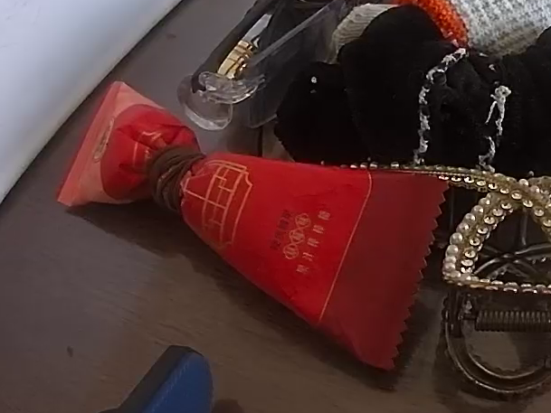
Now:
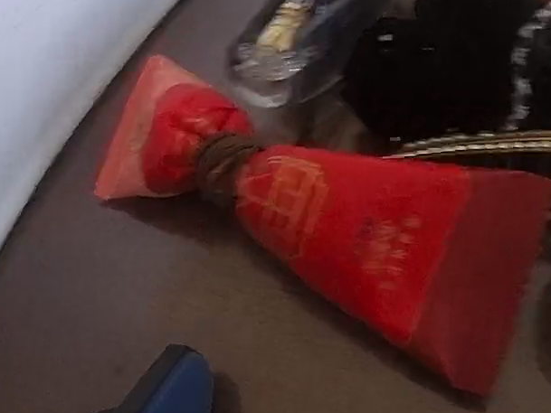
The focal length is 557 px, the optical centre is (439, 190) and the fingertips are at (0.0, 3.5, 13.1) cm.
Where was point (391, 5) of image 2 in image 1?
[323, 48]
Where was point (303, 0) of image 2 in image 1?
[251, 39]
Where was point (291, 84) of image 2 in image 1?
[234, 111]
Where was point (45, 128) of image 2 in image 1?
[19, 141]
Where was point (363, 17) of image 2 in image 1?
[301, 56]
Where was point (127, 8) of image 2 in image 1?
[96, 42]
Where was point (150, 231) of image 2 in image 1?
[106, 235]
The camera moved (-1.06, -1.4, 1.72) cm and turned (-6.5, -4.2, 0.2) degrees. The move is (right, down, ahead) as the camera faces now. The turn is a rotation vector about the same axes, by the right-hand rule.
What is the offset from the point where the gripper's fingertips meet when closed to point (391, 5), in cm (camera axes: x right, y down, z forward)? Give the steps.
In image 1: (323, 48)
Lens distortion: too large to triangulate
Depth ≈ 14.1 cm
Right of the camera ≈ -1.3 cm
Down from the camera ≈ -4.9 cm
Offset = (right, down, depth) - fingertips = (-1.3, -4.9, 14.1) - (0.0, 3.5, 13.1) = (-1.3, -8.4, 1.0) cm
Between the fingers? no
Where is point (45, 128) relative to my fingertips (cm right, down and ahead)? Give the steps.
In image 1: (19, 141)
Lens distortion: large, but it has little effect on this depth
Without the rotation = (19, 141) rotated by (6.5, 4.2, -0.2) degrees = (74, 82)
Shift in y = 82 - 128 = -46 px
Pixels from centre = 82 - 190 = -108 px
Depth = (focal length × move down - pixels from centre × move ahead) / shift = (557 × (-1.4) - (-108) × 1.72) / (-46) = (-779.8 - (-185.76)) / (-46) = -594.04 / (-46) = 12.9 cm
Right of the camera ≈ -11.2 cm
Down from the camera ≈ -1.8 cm
Offset = (right, down, depth) - fingertips = (-11.2, -1.8, 12.9) - (0.0, 3.5, 13.1) = (-11.2, -5.3, -0.2) cm
Between the fingers? no
